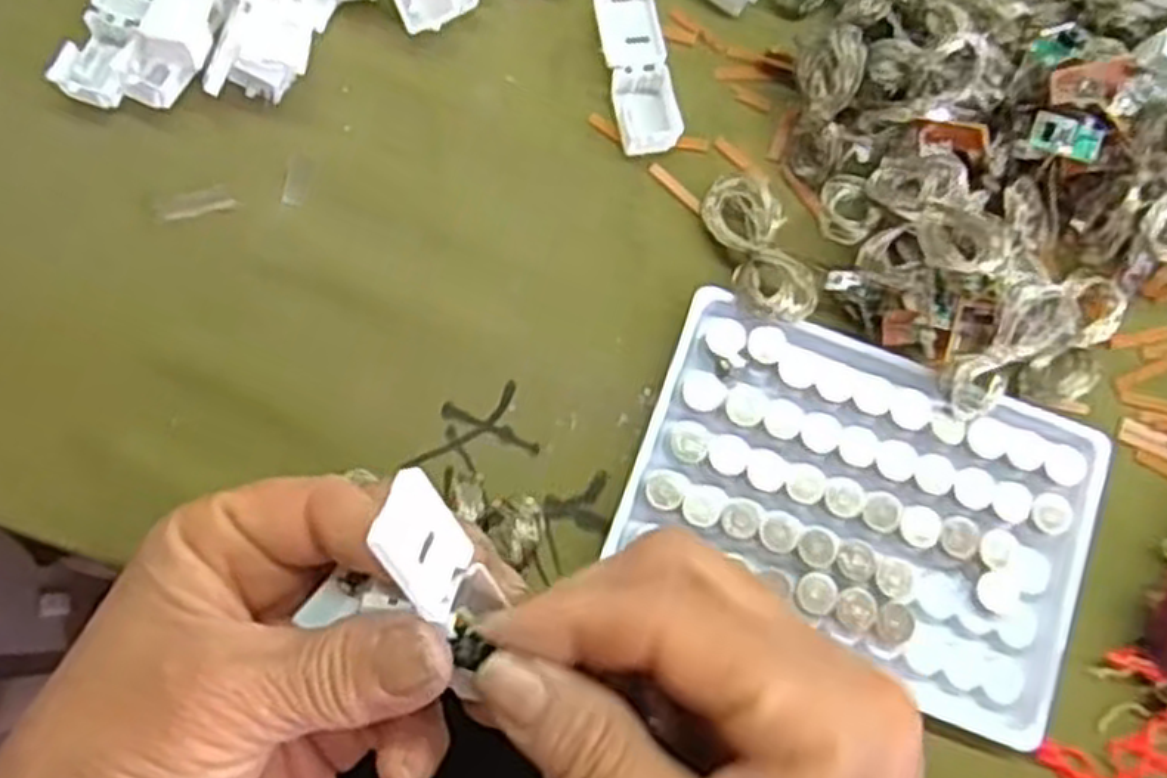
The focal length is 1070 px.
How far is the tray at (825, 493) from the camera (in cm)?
30.7
